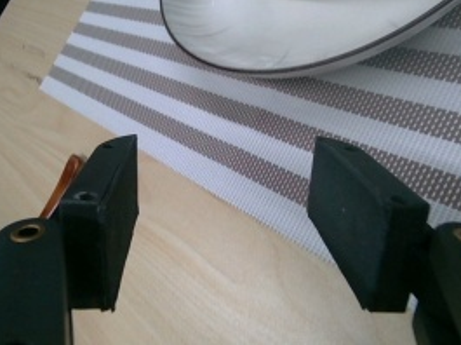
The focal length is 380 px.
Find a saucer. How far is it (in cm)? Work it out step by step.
Pixel: (307, 32)
Edge pixels: (160, 4), (460, 1)
Span in pixels = sqrt((460 - 160)**2 + (4 - 1)**2) = 300 px
Actual span ~ 14.5 cm
Distance = focal length * actual span / span in pixels = 380 * 14.5 / 300 = 18.4 cm
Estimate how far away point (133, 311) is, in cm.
19.3
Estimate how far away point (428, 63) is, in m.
0.151
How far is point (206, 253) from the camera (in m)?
0.180
